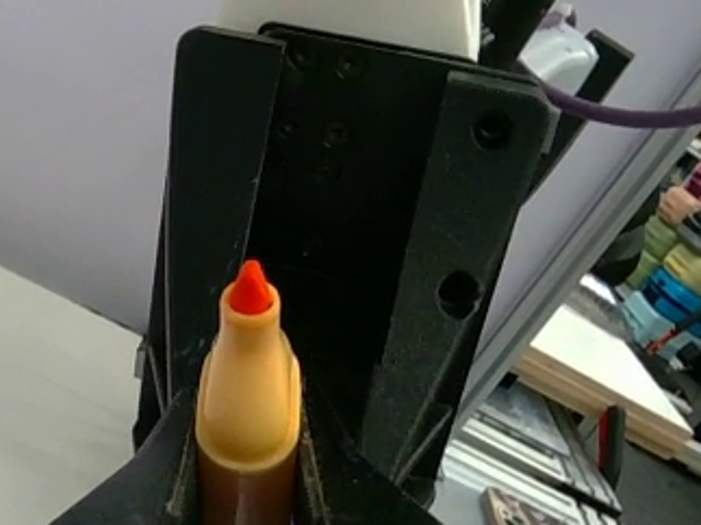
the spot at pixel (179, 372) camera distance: 16.7 centimetres
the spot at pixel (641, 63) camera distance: 78.6 centimetres
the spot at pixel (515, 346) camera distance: 87.5 centimetres
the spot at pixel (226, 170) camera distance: 17.2 centimetres
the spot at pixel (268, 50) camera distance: 17.1 centimetres
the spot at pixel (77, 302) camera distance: 83.6 centimetres
